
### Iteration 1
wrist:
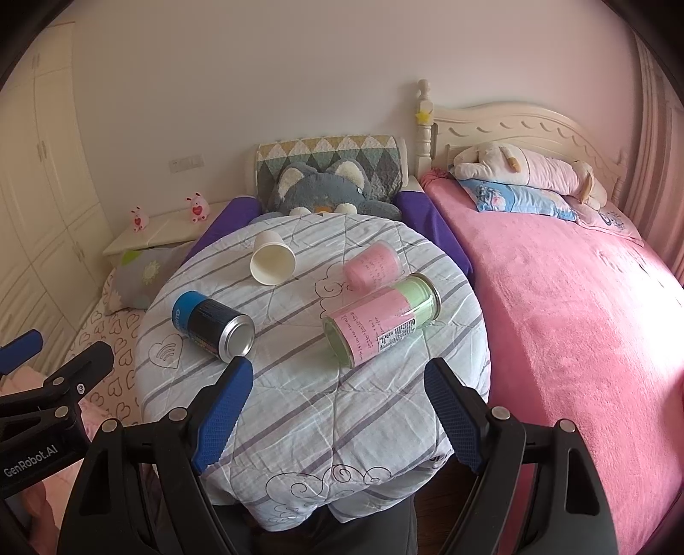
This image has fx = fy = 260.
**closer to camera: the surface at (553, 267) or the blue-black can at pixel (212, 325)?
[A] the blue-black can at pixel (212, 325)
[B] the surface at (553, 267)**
A


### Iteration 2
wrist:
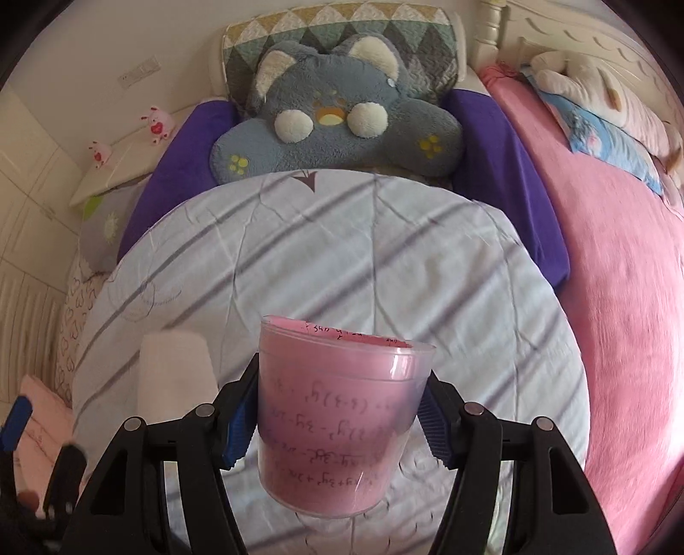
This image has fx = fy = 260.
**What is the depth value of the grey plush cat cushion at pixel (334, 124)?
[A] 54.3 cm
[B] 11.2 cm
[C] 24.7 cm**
A

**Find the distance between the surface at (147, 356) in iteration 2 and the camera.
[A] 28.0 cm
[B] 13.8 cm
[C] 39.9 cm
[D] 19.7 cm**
B

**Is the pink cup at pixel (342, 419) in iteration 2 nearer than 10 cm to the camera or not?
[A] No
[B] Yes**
B


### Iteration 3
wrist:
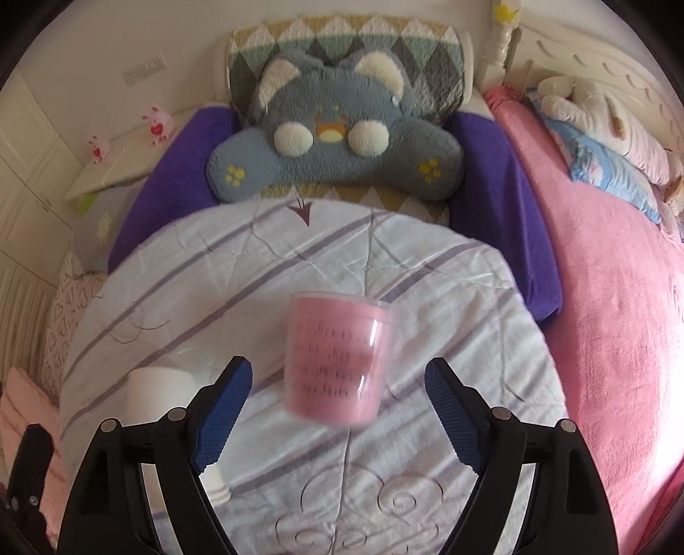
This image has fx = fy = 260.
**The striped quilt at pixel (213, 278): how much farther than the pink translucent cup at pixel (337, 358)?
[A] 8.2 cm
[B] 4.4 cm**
A

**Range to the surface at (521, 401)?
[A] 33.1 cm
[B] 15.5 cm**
B

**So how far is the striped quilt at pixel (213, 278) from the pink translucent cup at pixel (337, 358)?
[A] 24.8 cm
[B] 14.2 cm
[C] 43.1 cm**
B

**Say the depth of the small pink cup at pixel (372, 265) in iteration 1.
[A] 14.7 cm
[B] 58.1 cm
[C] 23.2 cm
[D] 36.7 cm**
D

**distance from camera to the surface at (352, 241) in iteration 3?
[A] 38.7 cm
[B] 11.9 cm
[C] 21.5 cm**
C


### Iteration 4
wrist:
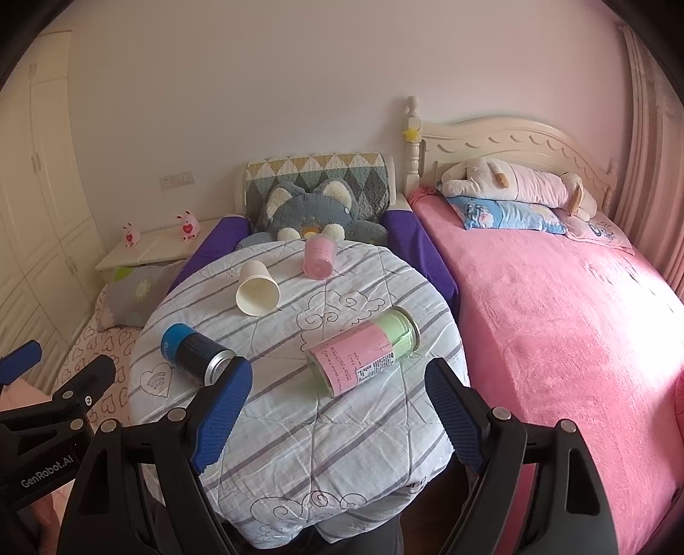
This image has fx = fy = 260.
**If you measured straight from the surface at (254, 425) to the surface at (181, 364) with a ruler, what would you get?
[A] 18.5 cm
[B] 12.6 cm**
B

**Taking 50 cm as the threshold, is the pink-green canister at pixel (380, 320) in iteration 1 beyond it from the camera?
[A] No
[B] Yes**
A

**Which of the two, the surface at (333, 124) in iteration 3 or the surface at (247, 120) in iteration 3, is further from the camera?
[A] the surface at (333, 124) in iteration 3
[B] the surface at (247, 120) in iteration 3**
B


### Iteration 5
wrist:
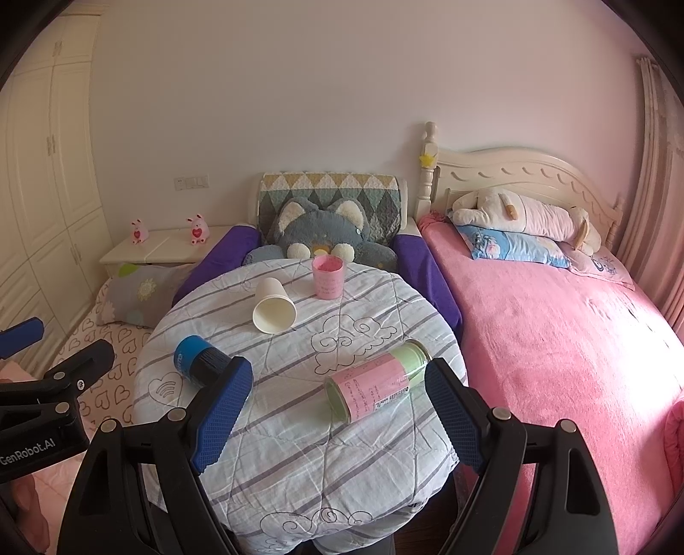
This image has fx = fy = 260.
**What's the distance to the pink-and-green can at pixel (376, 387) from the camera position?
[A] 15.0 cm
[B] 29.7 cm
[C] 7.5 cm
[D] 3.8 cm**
B

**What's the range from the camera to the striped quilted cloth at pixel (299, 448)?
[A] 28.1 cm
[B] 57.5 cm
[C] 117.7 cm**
A

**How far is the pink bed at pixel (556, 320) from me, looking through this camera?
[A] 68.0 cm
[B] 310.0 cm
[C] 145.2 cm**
A

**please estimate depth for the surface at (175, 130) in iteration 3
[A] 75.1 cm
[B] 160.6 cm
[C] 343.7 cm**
A

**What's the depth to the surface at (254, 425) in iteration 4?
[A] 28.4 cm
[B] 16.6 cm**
A

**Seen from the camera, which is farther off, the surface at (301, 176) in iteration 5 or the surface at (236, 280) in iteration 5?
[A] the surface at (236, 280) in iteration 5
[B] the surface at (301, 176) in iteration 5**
B

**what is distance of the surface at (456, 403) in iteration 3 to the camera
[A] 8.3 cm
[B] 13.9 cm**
A

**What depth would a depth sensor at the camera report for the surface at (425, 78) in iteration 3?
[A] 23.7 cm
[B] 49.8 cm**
B

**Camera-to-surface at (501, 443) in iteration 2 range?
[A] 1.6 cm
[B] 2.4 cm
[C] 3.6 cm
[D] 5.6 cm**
D

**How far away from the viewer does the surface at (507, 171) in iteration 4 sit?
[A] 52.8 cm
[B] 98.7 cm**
B

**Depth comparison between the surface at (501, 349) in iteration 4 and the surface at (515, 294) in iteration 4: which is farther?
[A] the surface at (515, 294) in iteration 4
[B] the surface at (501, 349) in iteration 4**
A

